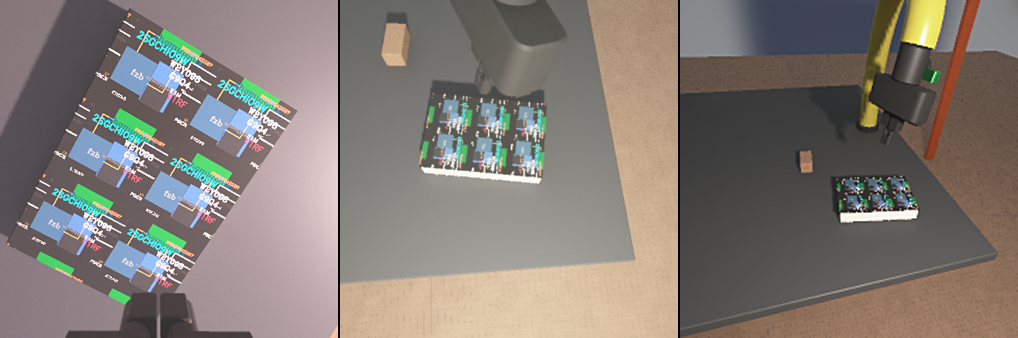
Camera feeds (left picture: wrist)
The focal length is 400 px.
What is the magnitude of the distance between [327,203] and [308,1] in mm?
160

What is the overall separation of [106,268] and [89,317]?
0.08 m

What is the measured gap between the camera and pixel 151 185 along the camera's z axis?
296 millimetres

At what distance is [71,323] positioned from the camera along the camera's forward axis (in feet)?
1.19

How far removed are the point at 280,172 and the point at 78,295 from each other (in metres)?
0.20

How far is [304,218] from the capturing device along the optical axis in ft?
1.13

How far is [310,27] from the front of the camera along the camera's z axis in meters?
0.30

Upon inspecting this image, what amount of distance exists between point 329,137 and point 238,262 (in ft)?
0.42

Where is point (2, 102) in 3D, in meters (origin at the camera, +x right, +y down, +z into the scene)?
(-0.130, -0.052, 0.308)

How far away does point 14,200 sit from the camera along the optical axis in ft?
1.08

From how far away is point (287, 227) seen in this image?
0.35 metres

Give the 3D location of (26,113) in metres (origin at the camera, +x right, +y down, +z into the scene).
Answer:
(-0.113, -0.043, 0.311)

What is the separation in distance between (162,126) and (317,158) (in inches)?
5.28

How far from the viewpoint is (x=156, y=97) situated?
0.915ft

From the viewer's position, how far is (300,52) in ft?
1.01

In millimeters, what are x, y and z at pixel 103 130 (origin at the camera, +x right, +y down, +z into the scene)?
(-47, -28, 283)

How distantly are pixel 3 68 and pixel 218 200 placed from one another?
0.629ft

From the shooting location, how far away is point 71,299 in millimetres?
357
